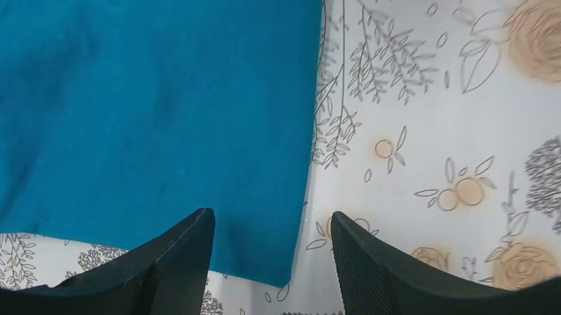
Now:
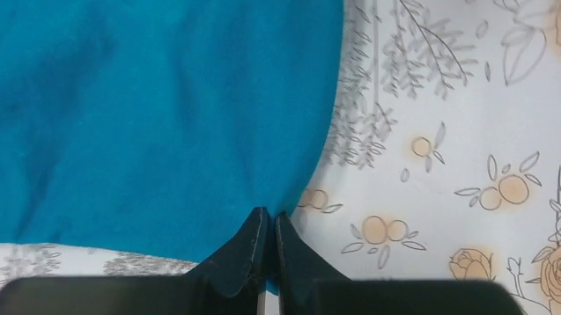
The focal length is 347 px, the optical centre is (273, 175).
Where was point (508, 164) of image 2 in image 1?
[465, 168]
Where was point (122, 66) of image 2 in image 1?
[103, 64]
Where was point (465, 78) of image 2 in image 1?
[426, 85]
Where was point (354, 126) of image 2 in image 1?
[320, 127]
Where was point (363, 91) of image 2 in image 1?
[330, 94]
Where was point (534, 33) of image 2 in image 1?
[489, 45]
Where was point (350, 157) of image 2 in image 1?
[317, 156]
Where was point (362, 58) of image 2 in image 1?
[330, 64]
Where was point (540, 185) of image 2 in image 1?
[493, 188]
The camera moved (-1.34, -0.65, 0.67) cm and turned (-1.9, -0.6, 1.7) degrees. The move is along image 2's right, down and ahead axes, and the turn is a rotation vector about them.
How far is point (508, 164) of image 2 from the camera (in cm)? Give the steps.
Match in image 1: (465, 168)
Lens distortion: small
Without the rotation = (465, 168) rotated by (1.9, 0.6, -1.7) degrees = (470, 151)
Parallax in x = 470 - 508 = -38 px
Pixels from centre = 470 - 273 = 197 px
Depth = (focal length × move right - pixels from centre × move ahead) / parallax = (347 × (-1.34) - 197 × 0.67) / (-38) = (-464.98 - 131.99) / (-38) = -596.97 / (-38) = 15.7 cm
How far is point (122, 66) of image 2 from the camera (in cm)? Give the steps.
Match in image 1: (103, 64)
Lens distortion: small
Without the rotation = (103, 64) rotated by (1.9, 0.6, -1.7) degrees = (102, 57)
Parallax in x = 102 - 122 = -20 px
Pixels from centre = 102 - 273 = -171 px
Depth = (focal length × move right - pixels from centre × move ahead) / parallax = (347 × (-1.34) - (-171) × 0.67) / (-20) = (-464.98 - (-114.57)) / (-20) = -350.41 / (-20) = 17.5 cm
